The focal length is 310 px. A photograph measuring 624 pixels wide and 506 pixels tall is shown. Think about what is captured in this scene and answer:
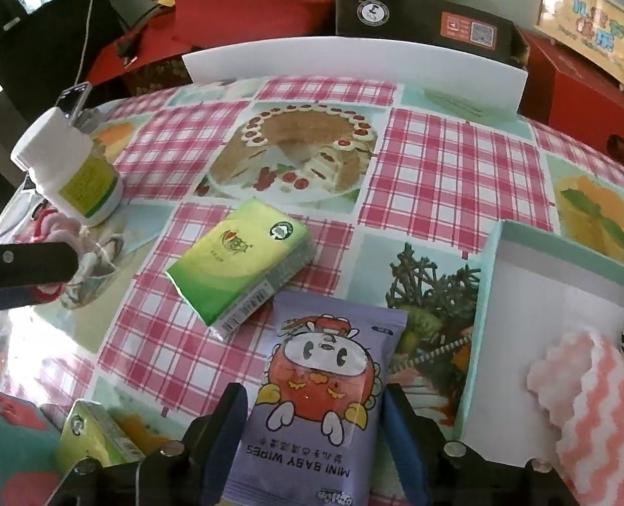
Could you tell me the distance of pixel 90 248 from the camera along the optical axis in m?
0.20

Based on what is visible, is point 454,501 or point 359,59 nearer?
point 454,501

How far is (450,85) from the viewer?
262 millimetres

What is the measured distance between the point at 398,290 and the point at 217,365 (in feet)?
0.31

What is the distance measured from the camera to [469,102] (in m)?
0.23

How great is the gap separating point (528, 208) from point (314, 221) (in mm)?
137

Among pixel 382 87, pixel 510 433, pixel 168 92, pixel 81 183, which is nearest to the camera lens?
pixel 510 433

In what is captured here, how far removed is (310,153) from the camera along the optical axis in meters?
0.21

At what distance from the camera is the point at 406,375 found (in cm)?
12.2

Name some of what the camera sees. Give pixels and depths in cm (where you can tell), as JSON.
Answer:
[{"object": "green tissue pack", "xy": [239, 261], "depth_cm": 13.8}, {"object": "pink wavy cloth", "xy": [612, 447]}, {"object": "white tray", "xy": [551, 301], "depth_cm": 12.5}]

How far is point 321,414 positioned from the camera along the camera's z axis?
0.10 meters

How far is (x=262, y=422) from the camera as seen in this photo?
0.335 feet

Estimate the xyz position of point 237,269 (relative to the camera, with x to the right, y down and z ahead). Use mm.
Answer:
(-33, 7, 136)

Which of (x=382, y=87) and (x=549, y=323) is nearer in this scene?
(x=549, y=323)

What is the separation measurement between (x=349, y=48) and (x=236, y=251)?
0.26 meters

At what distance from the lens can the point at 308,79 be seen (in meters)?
0.27

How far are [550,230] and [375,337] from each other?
138mm

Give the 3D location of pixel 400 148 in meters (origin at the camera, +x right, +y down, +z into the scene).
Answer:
(0.060, -0.074, 0.200)
